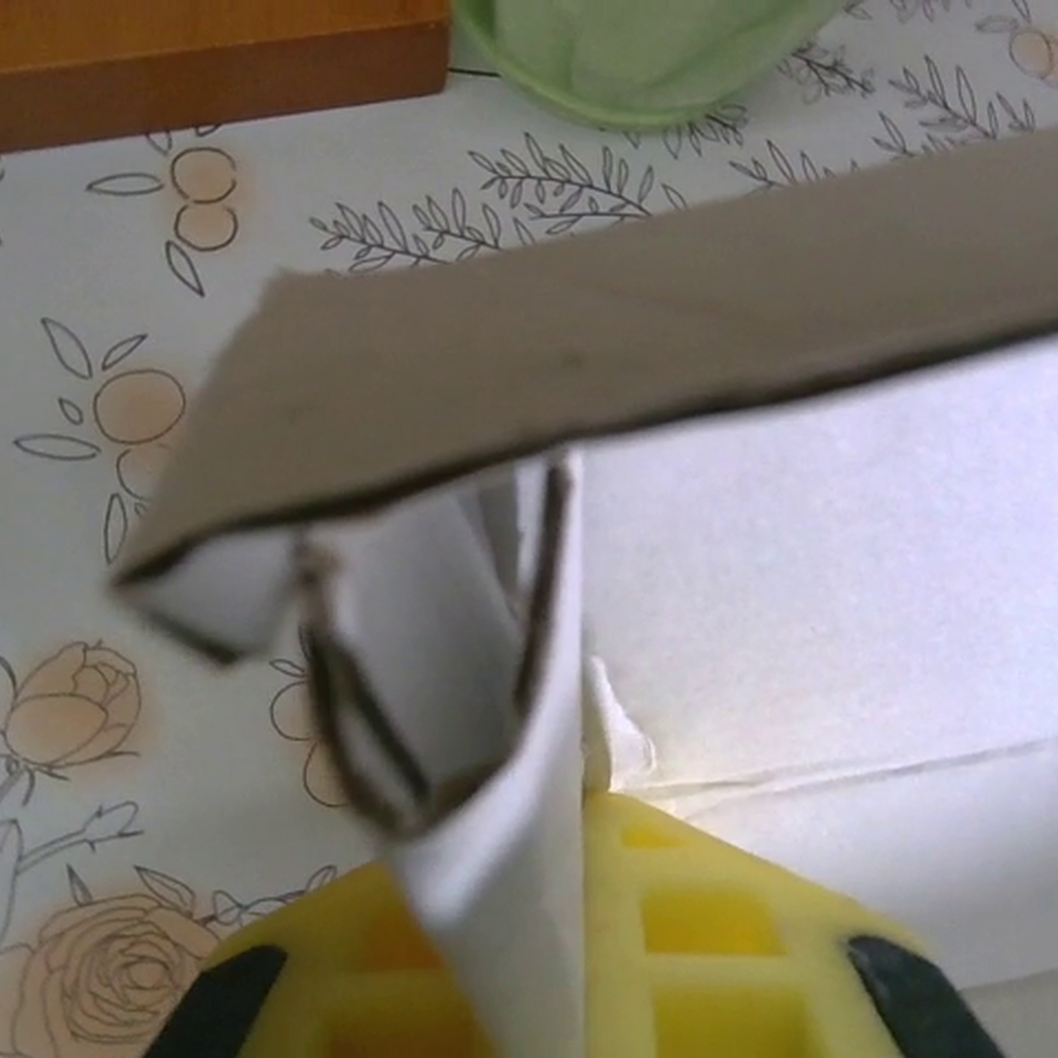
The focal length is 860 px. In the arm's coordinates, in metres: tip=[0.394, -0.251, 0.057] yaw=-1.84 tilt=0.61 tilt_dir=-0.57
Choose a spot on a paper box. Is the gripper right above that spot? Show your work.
Paper box: at (895, 596)
Where the gripper would land: (512, 784)
Offset right in the picture ≈ 0.057 m
Offset up in the picture ≈ 0.028 m
Picture right, in the arm's axes = (cos(yaw), sin(yaw)) = (cos(-1.84), sin(-1.84)) = (-0.266, -0.964)
Picture up, in the arm's axes = (-sin(yaw), cos(yaw)) = (0.964, -0.266)
Move = offset right * picture right + offset up * picture up = 0.057 * (-0.266, -0.964) + 0.028 * (0.964, -0.266) = (0.012, -0.062) m
Goal = tip + move = (0.394, -0.251) + (0.012, -0.062) = (0.406, -0.313) m
Distance to move = sqrt(0.012^2 + (-0.062)^2) = 0.063 m
Lined up (within 0.02 m)? 0.063 >= 0.02, so no
